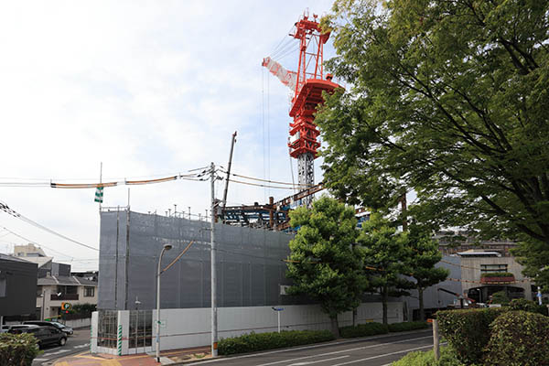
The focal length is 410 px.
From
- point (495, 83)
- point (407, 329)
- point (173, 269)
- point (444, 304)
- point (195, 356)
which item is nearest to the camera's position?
point (495, 83)

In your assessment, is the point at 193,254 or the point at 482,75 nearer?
the point at 482,75

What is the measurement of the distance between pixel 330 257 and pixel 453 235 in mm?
15168

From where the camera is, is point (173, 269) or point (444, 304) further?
point (444, 304)

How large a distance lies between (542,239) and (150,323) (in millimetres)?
19984

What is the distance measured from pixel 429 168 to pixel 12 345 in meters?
9.93

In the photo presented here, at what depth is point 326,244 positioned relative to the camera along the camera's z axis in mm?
28141

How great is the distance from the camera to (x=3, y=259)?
30172 millimetres

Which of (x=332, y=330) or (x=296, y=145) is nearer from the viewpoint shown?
(x=332, y=330)

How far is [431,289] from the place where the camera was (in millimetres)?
47156

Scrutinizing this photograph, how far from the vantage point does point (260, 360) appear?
2014 cm

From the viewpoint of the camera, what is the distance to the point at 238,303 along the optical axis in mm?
28469

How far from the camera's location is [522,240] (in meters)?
15.7

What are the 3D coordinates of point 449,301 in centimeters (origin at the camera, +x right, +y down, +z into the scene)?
(2149, 1453, 4972)

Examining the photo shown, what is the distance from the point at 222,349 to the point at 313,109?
118 feet

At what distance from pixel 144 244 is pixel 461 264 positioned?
45258 millimetres

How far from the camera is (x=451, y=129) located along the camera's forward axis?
9.19 meters

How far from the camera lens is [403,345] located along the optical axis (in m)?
25.1

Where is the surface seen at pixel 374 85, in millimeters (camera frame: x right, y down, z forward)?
(2209, -2148, 8938)

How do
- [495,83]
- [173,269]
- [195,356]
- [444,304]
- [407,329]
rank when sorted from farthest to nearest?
[444,304] → [407,329] → [173,269] → [195,356] → [495,83]

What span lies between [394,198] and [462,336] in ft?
12.5

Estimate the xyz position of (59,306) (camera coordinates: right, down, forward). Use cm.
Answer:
(-2805, 1609, 5300)

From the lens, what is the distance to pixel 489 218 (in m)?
12.1
